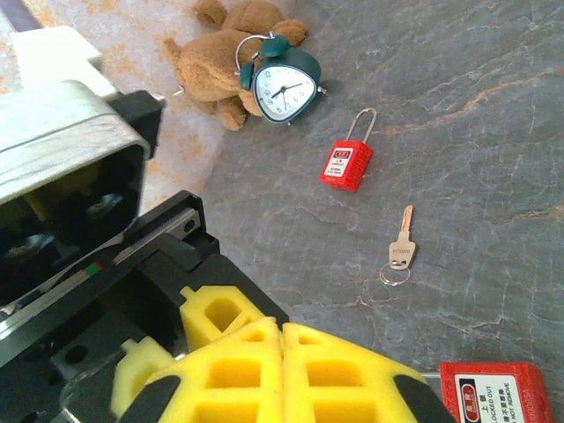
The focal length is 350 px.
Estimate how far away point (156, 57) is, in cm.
61.8
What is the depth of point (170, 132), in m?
0.667
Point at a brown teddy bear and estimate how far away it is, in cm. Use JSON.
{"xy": [204, 63], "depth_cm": 50.9}
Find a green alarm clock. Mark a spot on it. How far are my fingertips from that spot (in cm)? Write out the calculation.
Where the fingertips would meet: at (286, 338), depth ≈ 9.3 cm
Green alarm clock: at (285, 81), depth ≈ 42.9 cm
Ahead = object depth - fingertip depth = 42.9 - 9.3 = 33.6 cm
Right of the fingertips ≈ -0.1 cm
Down from the fingertips ≈ -19.4 cm
Total distance = √(ahead² + right² + down²) = √(33.6² + (-0.1)² + (-19.4)²) = 38.8 cm
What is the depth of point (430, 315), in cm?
23.3
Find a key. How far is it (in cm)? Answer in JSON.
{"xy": [402, 250], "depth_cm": 26.6}
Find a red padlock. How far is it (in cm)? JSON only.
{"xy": [349, 158], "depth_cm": 32.8}
